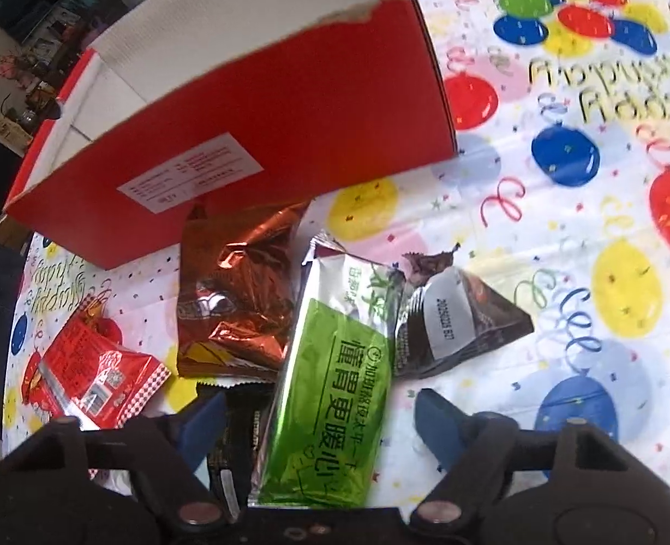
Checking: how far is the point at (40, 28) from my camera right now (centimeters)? Looks like 237.3 cm.
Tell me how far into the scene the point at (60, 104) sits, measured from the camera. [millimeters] Roughly 266 mm from the viewpoint.
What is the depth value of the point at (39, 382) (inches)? 8.6 in from the camera.
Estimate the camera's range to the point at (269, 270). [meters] That's 0.189 m.
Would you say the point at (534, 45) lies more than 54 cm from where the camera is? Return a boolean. false
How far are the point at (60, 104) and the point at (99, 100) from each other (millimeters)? Roughly 51 mm.
